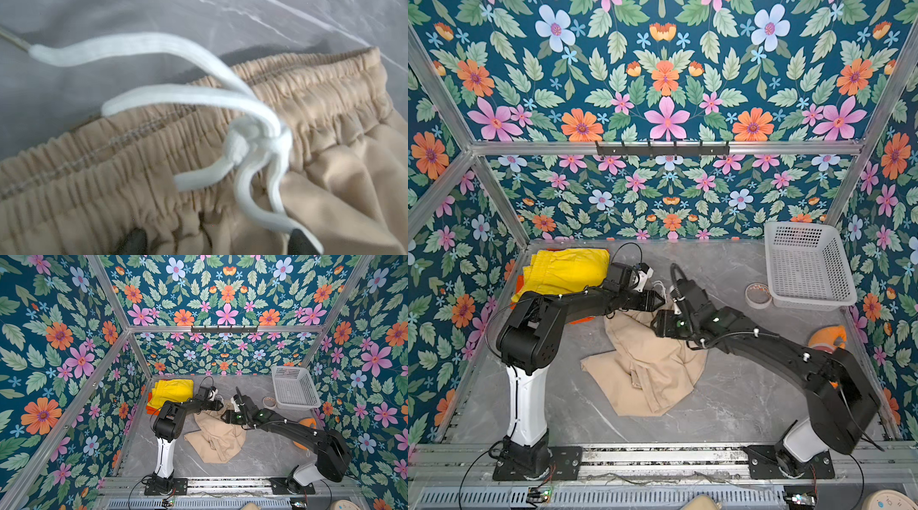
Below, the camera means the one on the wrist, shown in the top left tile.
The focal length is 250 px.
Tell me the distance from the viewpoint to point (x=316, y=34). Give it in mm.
Around 165 millimetres.
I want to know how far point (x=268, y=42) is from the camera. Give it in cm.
Estimated at 14.5 centimetres.
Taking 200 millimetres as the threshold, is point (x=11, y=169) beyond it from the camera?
Nope
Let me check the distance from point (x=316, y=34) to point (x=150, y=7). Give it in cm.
Best guess: 11.4 centimetres.
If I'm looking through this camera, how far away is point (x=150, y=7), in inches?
Depth: 4.5 inches.
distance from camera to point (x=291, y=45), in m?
Around 0.154 metres.
